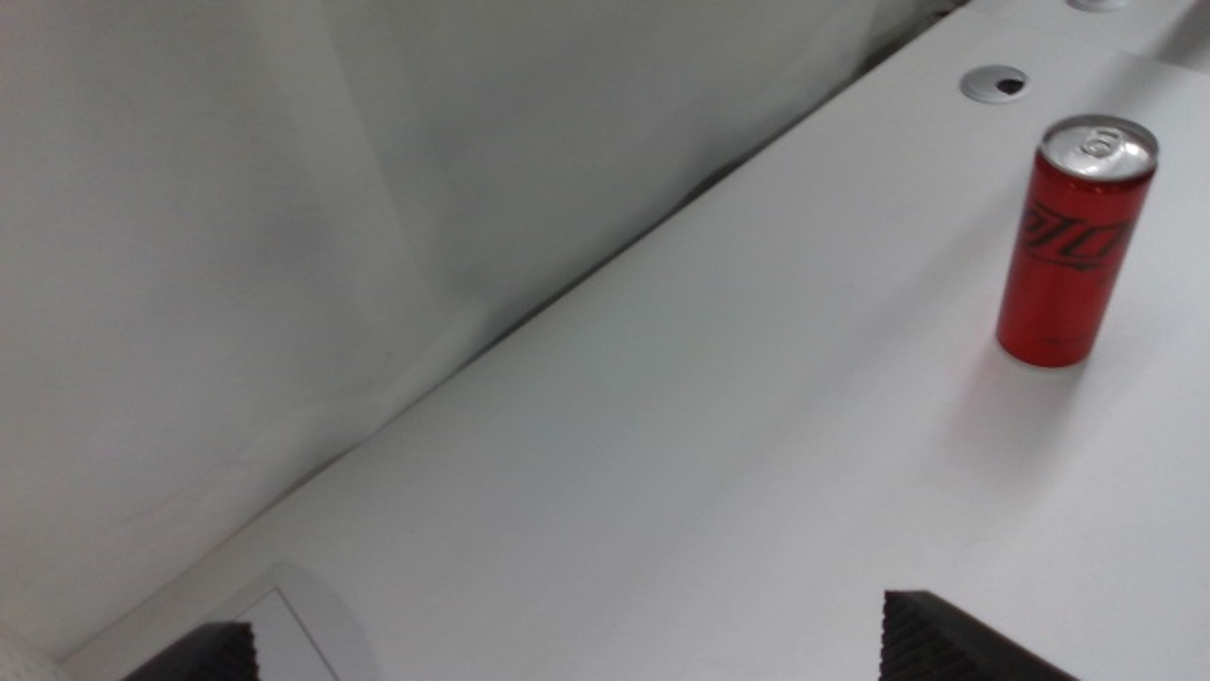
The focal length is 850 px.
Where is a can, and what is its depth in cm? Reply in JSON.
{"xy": [1071, 243], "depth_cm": 42.4}
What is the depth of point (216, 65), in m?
0.36
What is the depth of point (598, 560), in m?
0.46
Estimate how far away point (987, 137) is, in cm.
58.2
